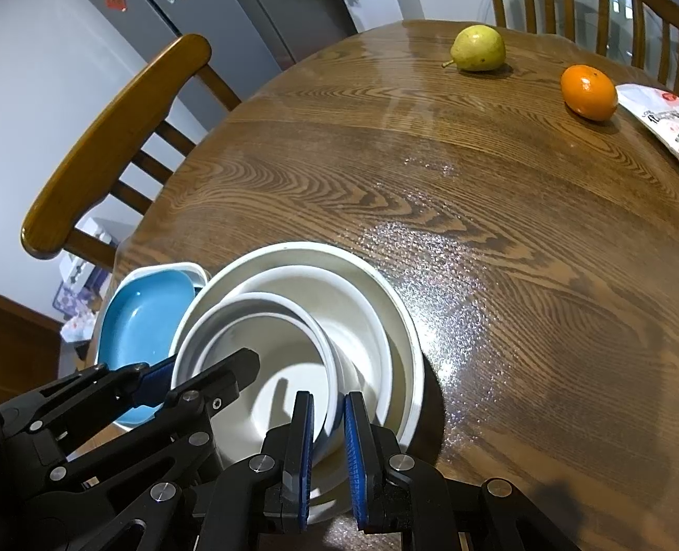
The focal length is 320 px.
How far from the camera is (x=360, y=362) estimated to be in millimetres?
151

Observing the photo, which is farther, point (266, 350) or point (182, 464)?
point (266, 350)

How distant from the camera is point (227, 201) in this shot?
0.31 m

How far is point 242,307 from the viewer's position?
5.73 inches

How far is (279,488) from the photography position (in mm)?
66

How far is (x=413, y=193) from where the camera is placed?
23.9cm

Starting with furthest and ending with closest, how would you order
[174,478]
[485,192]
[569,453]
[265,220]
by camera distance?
[265,220] → [485,192] → [569,453] → [174,478]

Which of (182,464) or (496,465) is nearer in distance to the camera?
(182,464)

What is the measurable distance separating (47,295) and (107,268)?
1.45 meters

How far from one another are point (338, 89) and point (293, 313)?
32.8 cm

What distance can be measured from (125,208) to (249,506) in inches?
74.20

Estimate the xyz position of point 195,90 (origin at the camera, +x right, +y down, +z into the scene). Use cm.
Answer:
(-69.2, -95.6, 130.5)

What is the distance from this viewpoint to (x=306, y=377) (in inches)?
6.30

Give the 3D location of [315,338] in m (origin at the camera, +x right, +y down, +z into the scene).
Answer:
(-0.010, 0.025, 0.125)

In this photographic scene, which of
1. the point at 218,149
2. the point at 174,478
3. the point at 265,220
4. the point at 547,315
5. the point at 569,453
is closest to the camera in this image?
the point at 174,478

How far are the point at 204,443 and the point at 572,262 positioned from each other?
227mm

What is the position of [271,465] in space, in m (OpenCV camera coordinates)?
(-0.017, 0.048, 0.071)

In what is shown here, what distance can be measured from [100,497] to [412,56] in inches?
19.10

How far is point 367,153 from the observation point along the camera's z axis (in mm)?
276

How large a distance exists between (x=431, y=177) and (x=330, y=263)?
0.13 metres

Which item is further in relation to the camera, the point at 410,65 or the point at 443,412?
the point at 410,65

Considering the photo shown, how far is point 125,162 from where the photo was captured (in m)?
0.41

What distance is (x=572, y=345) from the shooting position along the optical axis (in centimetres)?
15.3
